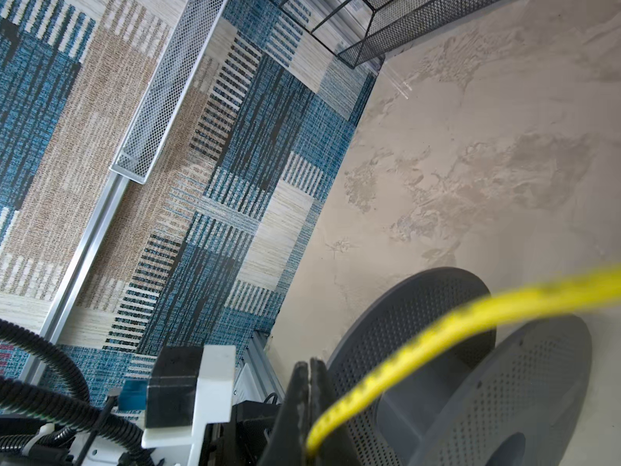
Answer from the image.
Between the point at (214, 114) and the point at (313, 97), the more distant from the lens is the point at (313, 97).
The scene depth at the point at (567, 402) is 18 centimetres.
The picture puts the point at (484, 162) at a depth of 34 centimetres.
